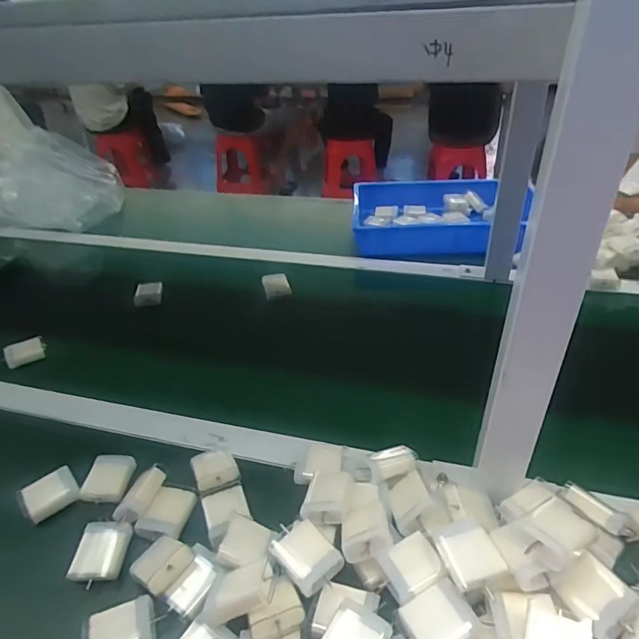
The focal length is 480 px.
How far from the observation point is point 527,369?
36.7cm

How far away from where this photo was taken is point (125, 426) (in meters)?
0.820

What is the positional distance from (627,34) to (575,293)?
0.149 metres

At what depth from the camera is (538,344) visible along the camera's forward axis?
1.154 ft

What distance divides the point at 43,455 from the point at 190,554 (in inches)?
24.94

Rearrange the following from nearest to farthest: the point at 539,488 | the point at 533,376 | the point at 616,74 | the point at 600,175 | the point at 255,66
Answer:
the point at 616,74 → the point at 600,175 → the point at 255,66 → the point at 533,376 → the point at 539,488

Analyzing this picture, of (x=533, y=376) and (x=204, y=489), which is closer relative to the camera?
(x=533, y=376)

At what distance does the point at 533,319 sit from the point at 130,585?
1.316ft

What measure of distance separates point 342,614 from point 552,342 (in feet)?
0.850

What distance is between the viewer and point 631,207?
1.016 m

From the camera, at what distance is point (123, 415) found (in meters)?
0.815

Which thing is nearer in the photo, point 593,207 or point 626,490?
point 593,207

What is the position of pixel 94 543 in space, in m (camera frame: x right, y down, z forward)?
(-0.209, 0.208, 0.448)

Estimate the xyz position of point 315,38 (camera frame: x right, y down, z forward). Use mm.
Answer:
(-3, -188, 323)

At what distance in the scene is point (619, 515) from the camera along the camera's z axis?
0.408 m

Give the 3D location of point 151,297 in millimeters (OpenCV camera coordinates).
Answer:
(-274, -35, 787)

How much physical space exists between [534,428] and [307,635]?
0.243 meters

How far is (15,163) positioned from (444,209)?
96.2cm

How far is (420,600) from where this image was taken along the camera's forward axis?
14.50 inches

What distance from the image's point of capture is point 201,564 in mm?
421

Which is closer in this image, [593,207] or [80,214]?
[593,207]

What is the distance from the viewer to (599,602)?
34.1 centimetres

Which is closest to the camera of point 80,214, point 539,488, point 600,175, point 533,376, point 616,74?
point 616,74
